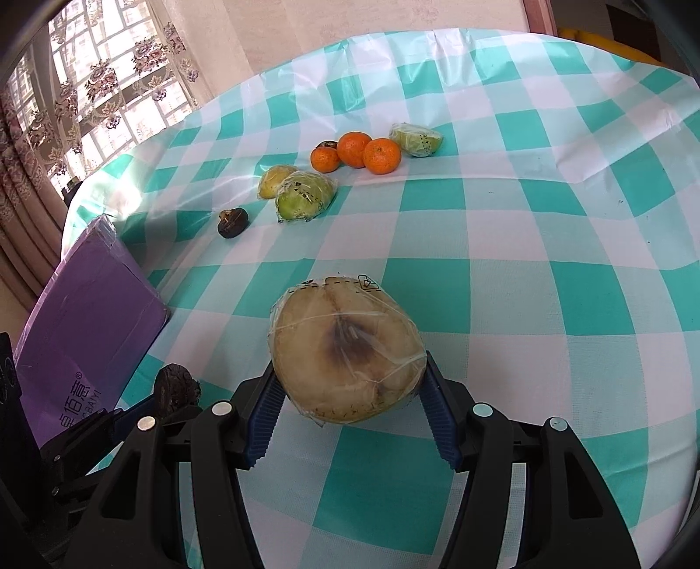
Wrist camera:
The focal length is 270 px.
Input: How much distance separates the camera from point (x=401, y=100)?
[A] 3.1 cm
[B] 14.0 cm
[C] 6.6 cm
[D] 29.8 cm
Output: [D]
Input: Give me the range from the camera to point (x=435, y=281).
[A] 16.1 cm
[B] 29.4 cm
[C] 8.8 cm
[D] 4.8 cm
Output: [A]
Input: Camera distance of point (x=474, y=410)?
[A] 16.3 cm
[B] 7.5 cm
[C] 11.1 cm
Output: [B]
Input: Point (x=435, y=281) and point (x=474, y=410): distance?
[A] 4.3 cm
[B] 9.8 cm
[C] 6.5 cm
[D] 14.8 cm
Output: [B]
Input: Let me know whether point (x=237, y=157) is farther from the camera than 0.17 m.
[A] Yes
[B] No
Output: [A]
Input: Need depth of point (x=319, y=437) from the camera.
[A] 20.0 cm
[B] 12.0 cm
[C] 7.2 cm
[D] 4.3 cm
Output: [B]
